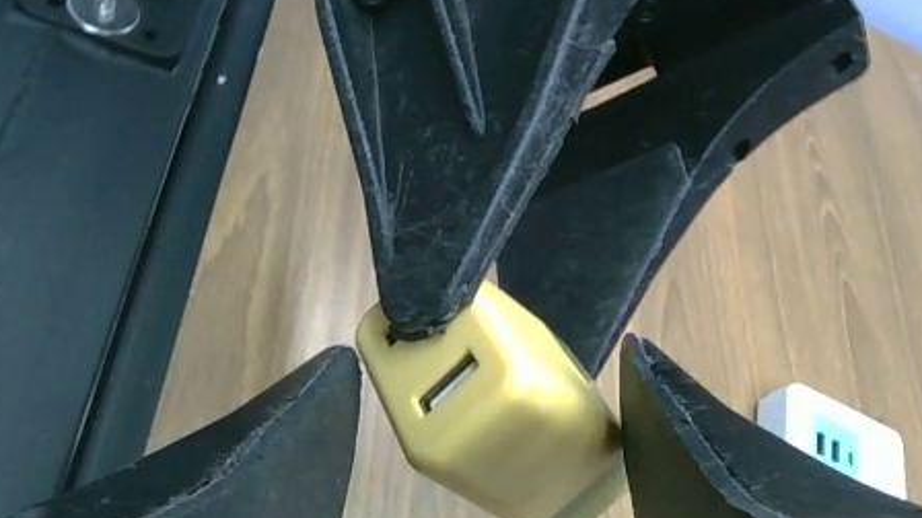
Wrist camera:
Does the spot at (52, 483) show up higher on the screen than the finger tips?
no
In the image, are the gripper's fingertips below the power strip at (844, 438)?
no
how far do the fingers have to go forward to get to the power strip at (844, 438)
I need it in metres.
0.114 m
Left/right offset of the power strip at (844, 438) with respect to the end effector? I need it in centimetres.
17.6 cm to the right
